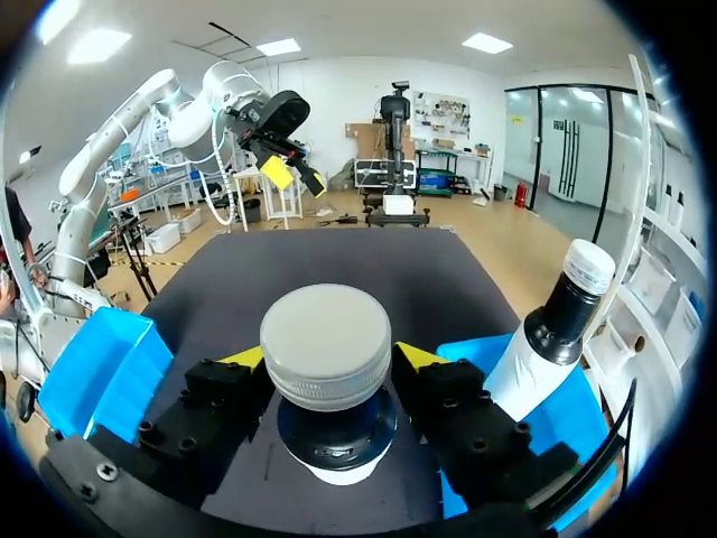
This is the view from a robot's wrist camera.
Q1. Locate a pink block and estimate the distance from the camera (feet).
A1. No pink block in this image

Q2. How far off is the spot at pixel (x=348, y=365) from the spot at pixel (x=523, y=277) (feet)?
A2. Approx. 7.3 ft

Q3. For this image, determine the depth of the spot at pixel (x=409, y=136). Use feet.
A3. Approx. 10.9 ft

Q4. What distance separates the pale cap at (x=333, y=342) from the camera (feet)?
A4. Approx. 0.2 ft

